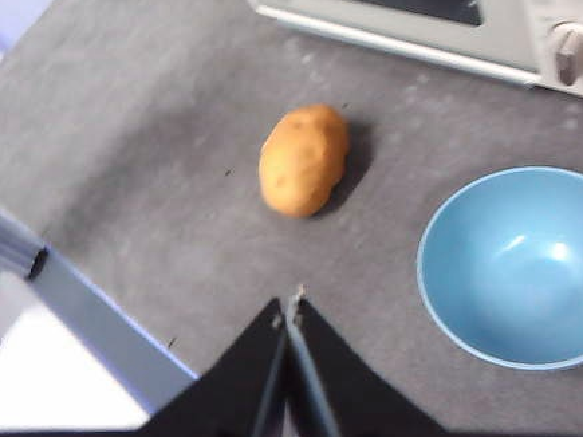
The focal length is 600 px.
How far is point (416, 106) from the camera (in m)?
0.49
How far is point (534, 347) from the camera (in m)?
0.35
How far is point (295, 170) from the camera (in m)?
0.45
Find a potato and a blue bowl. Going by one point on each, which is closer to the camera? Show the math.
Potato: at (302, 154), depth ≈ 44.9 cm
Blue bowl: at (535, 258), depth ≈ 38.8 cm
Depths: 38.8 < 44.9
Answer: blue bowl
